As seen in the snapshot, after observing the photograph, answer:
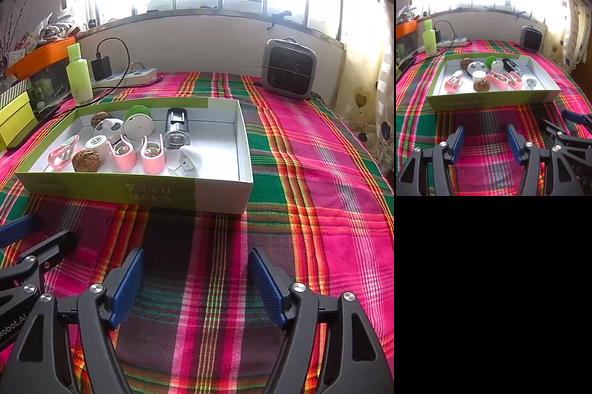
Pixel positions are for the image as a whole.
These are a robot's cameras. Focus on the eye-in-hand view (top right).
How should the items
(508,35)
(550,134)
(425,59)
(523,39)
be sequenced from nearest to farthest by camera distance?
(550,134)
(425,59)
(523,39)
(508,35)

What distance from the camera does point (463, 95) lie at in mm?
114

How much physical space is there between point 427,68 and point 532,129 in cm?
30.7

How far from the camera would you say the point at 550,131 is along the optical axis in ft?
0.344

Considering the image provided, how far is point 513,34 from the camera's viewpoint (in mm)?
533

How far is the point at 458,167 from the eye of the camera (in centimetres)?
8.2

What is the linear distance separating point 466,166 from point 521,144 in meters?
0.071

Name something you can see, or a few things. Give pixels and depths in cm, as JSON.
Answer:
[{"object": "heater", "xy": [531, 39], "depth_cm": 36.2}, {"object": "box", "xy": [486, 101], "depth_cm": 13.1}]

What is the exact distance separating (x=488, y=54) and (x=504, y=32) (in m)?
0.457

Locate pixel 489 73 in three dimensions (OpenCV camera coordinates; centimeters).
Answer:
(-1.0, -5.6, 20.8)

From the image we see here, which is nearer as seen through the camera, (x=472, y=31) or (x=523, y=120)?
(x=523, y=120)

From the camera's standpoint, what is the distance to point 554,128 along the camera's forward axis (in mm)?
105

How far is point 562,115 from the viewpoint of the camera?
15.5cm

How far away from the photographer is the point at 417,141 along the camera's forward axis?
0.090 metres

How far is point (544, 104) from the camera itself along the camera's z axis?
0.553 ft

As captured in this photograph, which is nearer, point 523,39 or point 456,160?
point 456,160

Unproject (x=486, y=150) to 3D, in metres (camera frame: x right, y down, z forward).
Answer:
(-0.009, 0.066, 0.104)

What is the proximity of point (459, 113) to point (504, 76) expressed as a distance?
0.109 metres
